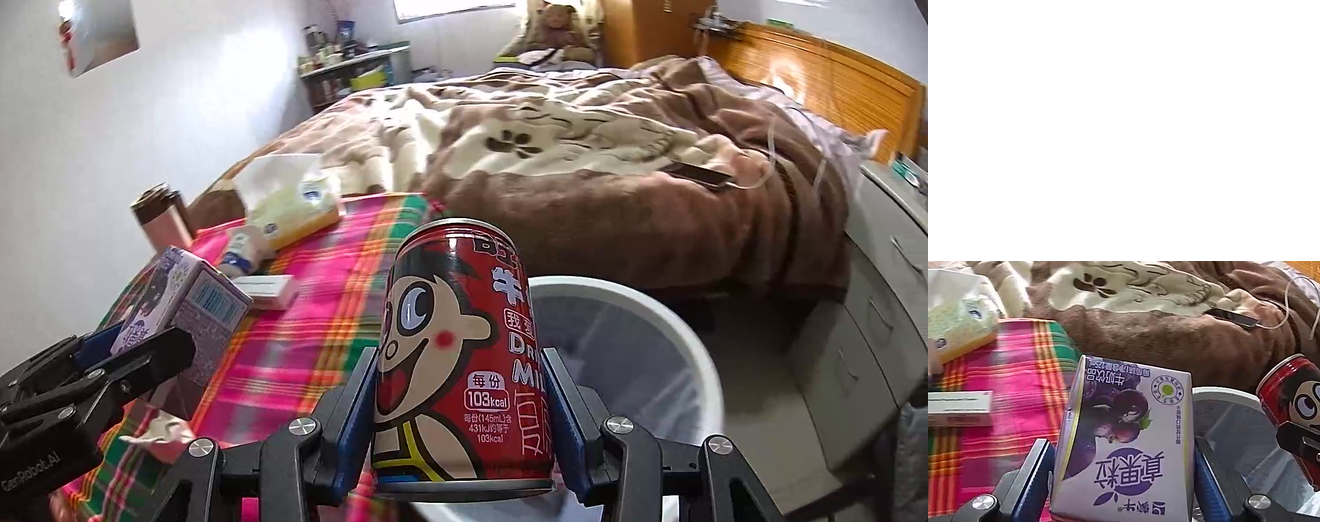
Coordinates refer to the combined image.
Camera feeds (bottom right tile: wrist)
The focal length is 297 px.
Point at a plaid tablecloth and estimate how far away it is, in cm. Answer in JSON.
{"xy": [1010, 396], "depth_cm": 32.7}
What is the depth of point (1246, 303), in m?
0.87
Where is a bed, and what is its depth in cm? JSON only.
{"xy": [1126, 281], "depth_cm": 85.7}
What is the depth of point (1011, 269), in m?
0.79
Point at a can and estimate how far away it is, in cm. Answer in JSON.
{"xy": [1304, 410], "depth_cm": 15.8}
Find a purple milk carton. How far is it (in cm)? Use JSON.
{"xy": [1126, 444], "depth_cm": 10.6}
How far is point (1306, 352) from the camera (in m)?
0.80
